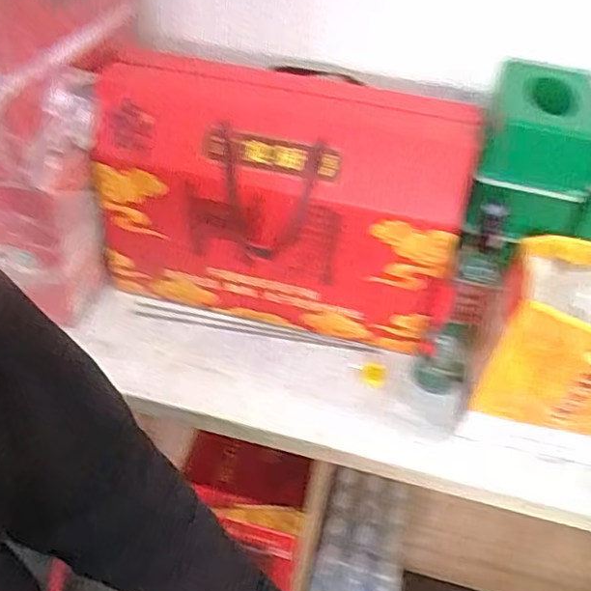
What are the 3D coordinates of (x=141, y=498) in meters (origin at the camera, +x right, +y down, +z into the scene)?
(-0.134, 0.176, 0.525)

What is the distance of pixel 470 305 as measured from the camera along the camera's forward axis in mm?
761

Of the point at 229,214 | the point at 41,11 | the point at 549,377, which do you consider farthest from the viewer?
the point at 229,214

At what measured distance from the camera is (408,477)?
0.737m

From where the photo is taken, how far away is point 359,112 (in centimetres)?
70.7

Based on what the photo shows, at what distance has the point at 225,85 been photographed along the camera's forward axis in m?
0.708

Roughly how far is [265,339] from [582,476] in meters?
0.443

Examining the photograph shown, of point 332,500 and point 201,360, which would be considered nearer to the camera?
point 201,360

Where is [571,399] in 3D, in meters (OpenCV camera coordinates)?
(0.307, 0.116, 0.671)

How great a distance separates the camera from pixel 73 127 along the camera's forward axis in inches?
26.84

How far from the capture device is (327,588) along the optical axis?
118.7 centimetres

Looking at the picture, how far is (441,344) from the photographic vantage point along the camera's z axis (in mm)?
808

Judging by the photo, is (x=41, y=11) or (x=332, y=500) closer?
(x=41, y=11)

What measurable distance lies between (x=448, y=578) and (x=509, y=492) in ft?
3.129

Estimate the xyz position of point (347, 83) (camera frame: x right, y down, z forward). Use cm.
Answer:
(6.4, -26.1, 74.3)

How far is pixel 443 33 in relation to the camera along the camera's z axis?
0.657 meters

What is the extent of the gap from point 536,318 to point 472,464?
0.754ft

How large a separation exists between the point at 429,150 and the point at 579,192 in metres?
0.171

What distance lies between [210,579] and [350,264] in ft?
1.319

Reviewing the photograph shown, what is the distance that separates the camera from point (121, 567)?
51.7 centimetres

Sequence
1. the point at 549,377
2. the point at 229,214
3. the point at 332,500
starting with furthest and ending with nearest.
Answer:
the point at 332,500 → the point at 229,214 → the point at 549,377

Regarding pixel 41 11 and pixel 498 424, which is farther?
pixel 498 424

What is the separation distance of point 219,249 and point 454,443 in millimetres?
390
